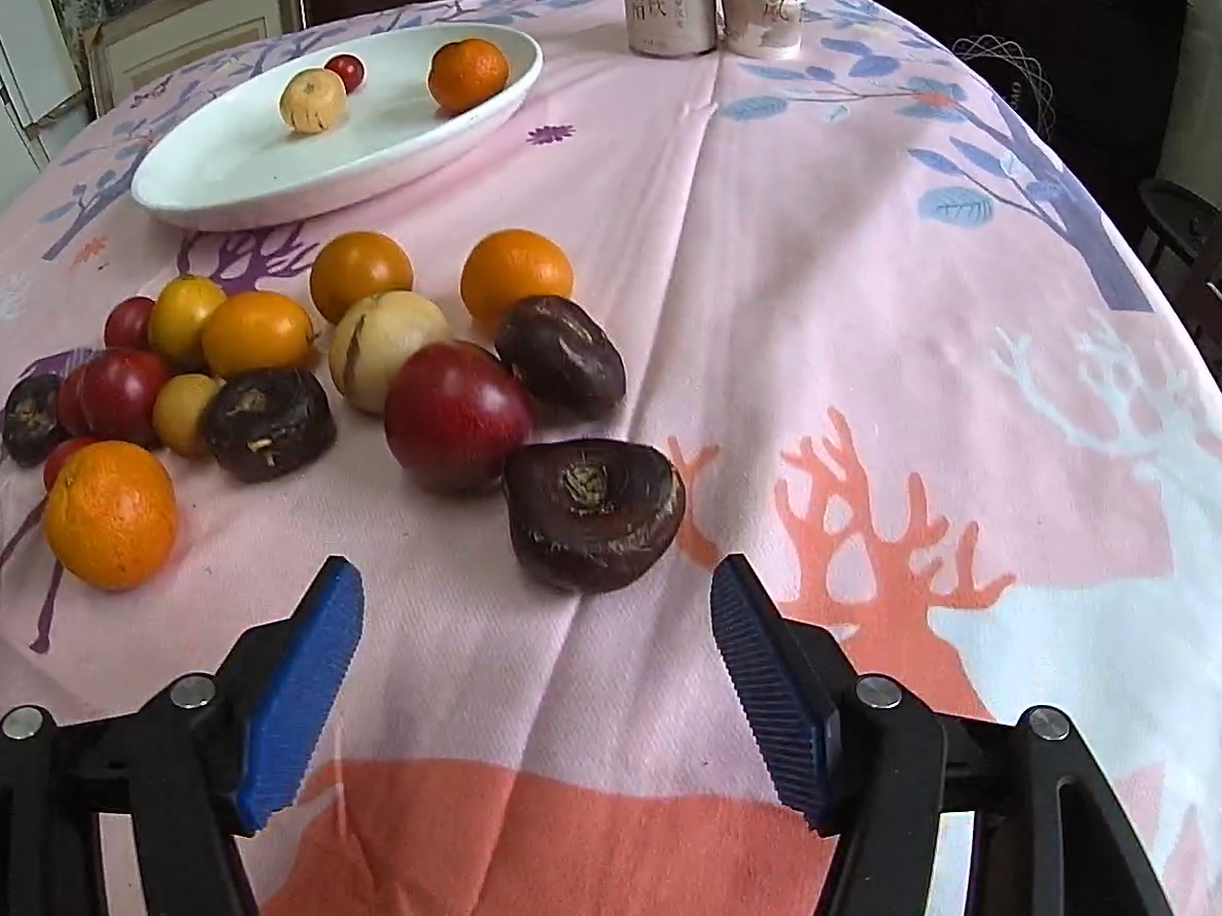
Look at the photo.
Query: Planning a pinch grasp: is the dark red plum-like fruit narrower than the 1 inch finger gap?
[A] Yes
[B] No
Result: [B] No
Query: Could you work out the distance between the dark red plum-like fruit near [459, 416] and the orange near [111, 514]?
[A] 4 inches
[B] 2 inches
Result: [A] 4 inches
